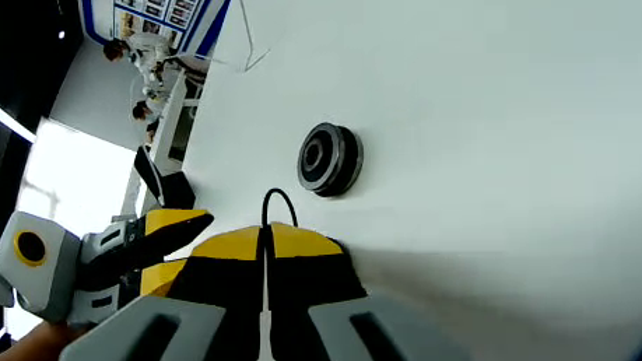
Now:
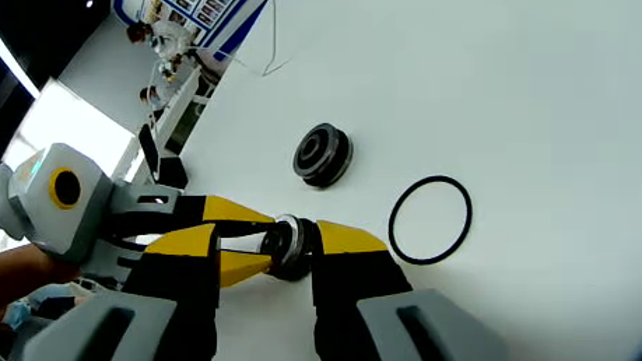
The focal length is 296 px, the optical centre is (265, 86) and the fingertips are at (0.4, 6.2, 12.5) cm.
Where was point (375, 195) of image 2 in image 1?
[397, 199]
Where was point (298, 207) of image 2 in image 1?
[315, 222]
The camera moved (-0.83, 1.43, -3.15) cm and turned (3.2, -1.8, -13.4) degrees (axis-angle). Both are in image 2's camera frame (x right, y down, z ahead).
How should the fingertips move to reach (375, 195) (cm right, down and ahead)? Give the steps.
Same point in image 1: (397, 199)
Lens distortion: too large to triangulate
Depth by eye ≈ 14.8 cm
Right of the camera ≈ 6.1 cm
Down from the camera ≈ 6.0 cm
Offset = (right, down, depth) - fingertips = (6.1, 6.0, 14.8) - (0.4, 6.2, 12.5) = (5.7, -0.2, 2.3) cm
Between the fingers? no
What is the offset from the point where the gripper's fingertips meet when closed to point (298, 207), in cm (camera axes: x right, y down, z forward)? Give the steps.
Same point in image 1: (315, 222)
Lens distortion: small
With the camera's turn undone = (315, 222) rotated by (-3.2, 1.8, 13.4) degrees = (290, 252)
Disparity in y = 252 - 207 = 45 px
Pixels from centre = 252 - 86 = 166 px
Depth = (focal length * move down - pixels from centre * move ahead) / disparity = (296 * 1.43 - 166 * (-3.15)) / 45 = (423.28 - (-522.9)) / 45 = 946.18 / 45 = 21.0 cm
Right of the camera ≈ 2.5 cm
Down from the camera ≈ 9.1 cm
Offset = (right, down, depth) - fingertips = (2.5, 9.1, 21.0) - (0.4, 6.2, 12.5) = (2.1, 2.9, 8.5) cm
Between the fingers? no
